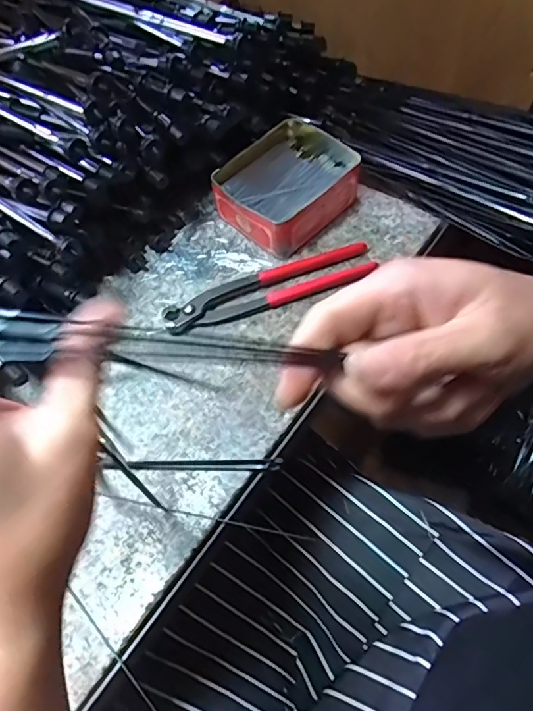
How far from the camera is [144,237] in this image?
1.613 ft

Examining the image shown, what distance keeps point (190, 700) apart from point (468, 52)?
0.694m

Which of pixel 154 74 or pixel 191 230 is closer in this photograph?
pixel 154 74

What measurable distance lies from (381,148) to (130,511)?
449 mm

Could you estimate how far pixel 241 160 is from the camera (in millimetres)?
496

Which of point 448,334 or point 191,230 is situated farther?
point 191,230

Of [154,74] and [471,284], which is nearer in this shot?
[471,284]

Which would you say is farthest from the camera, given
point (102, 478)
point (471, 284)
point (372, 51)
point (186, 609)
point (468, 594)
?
point (372, 51)

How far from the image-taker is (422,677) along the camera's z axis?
0.382 m

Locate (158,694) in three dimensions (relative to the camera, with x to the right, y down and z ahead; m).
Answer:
(-0.093, 0.294, 0.442)

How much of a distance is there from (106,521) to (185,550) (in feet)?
0.212

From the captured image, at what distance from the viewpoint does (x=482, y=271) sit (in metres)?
0.200

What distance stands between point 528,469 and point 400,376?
0.960 meters

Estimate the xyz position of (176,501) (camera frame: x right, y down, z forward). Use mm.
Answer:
(-68, 110, 382)

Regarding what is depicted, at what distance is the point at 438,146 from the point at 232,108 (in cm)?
22.5

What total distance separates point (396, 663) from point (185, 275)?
385 millimetres

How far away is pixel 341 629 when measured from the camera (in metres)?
0.484

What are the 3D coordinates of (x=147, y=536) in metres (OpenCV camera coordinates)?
(-0.086, 0.131, 0.371)

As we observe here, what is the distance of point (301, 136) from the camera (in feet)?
1.722

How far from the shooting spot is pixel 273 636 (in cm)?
51.2

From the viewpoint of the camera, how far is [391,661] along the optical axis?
0.430 meters

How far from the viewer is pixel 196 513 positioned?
376mm

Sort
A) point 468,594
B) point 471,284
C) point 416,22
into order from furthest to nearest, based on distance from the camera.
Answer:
point 416,22 > point 468,594 > point 471,284
